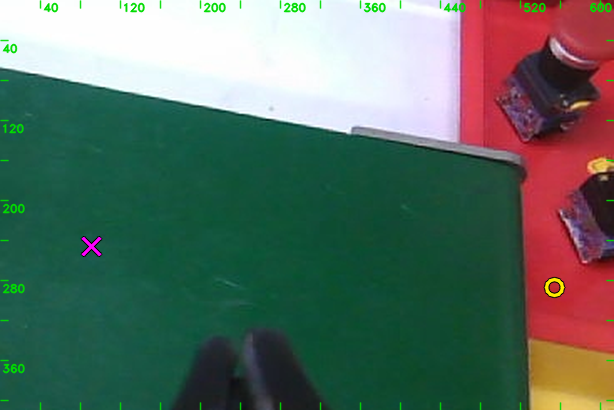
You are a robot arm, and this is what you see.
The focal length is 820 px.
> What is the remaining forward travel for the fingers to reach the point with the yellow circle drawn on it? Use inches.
10.4 inches.
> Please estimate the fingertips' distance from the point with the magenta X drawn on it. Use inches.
8.2 inches.
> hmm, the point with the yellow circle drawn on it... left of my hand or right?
Right.
